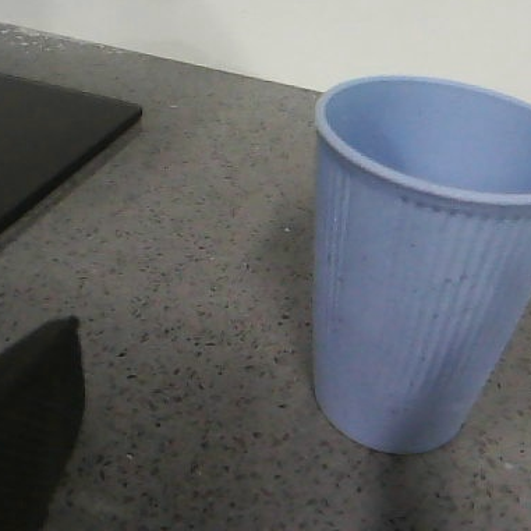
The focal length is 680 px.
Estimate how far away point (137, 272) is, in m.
0.28
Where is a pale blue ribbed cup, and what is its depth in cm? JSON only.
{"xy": [442, 266], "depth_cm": 16.7}
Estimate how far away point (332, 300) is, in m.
0.20
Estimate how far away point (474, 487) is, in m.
0.22
